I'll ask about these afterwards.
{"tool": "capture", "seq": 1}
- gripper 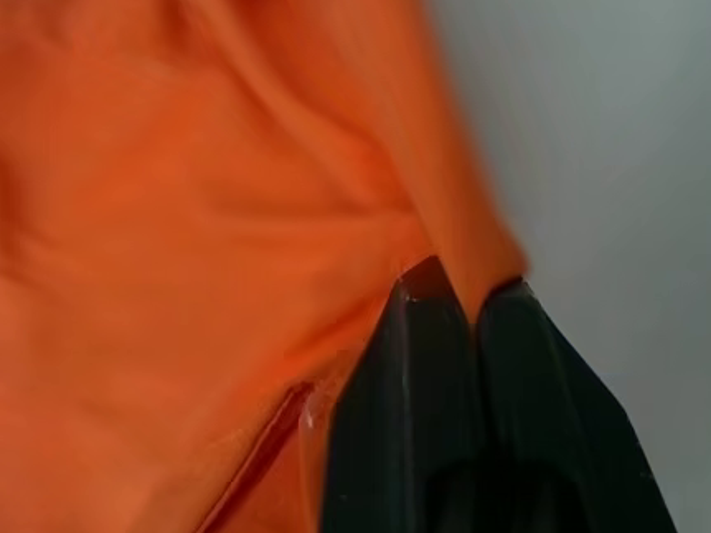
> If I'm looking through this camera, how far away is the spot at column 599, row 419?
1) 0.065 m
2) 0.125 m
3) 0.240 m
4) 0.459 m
1
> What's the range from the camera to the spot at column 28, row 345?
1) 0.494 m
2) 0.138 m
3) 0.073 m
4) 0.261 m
4
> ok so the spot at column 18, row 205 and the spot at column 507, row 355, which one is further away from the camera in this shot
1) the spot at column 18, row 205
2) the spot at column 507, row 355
1
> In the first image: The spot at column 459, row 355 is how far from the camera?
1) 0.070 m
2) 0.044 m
1
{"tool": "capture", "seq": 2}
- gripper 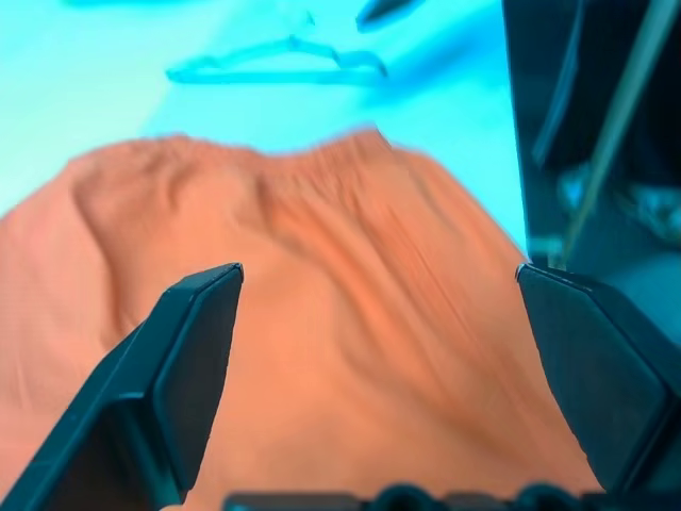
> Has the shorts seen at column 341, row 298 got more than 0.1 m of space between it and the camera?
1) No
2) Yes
2
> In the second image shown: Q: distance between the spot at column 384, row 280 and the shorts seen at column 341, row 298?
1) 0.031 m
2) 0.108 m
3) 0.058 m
1
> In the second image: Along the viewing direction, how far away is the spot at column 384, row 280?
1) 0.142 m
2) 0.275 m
2
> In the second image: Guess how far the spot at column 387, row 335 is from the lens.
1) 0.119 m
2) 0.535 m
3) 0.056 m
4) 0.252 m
4
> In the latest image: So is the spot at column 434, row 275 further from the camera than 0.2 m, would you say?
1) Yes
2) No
1
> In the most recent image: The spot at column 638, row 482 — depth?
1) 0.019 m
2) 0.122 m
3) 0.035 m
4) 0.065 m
4
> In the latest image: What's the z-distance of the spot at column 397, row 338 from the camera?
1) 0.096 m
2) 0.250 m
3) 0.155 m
2
